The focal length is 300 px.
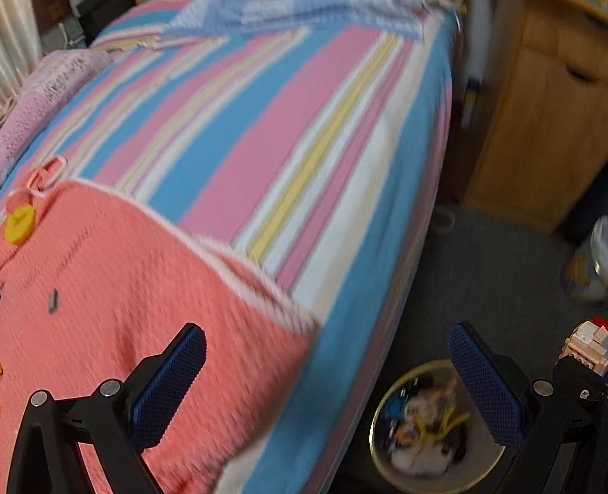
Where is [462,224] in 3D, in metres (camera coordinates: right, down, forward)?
(0.477, -0.066, 0.816)

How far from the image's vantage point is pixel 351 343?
0.234 meters

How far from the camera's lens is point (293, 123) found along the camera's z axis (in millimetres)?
314

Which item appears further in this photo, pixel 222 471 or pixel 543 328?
pixel 543 328

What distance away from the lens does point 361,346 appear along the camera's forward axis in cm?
24.2

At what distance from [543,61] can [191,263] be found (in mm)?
692

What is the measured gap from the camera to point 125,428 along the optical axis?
0.058 m

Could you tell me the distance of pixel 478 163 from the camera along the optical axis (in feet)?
2.251

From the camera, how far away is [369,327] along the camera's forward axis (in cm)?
25.1

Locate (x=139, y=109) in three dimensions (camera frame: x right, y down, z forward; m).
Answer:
(-0.311, -0.250, 0.454)

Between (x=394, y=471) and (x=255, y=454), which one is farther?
(x=394, y=471)

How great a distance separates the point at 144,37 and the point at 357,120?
0.916 metres

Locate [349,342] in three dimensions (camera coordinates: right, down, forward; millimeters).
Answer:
(36, 78, 233)

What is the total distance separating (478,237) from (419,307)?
11.70 inches

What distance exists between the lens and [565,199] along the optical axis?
600mm

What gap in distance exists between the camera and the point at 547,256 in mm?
709

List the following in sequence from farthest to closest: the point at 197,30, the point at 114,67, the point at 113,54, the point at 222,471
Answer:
the point at 113,54 > the point at 114,67 > the point at 197,30 > the point at 222,471

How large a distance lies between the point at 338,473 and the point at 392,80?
774 mm

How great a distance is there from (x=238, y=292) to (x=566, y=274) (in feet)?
3.012

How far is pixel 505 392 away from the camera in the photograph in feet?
0.206

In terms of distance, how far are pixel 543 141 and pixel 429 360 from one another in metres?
0.611

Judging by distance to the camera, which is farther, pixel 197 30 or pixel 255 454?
pixel 197 30

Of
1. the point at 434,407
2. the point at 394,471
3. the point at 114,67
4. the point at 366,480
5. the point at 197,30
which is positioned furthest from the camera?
the point at 114,67
